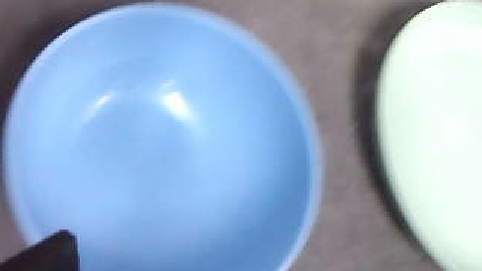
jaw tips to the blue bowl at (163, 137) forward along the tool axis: 8.1 inches
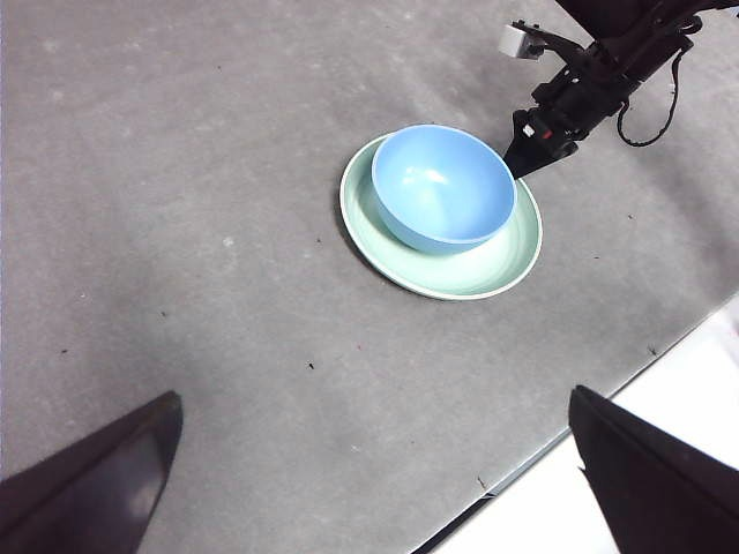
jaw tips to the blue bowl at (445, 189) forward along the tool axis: 16.7 inches
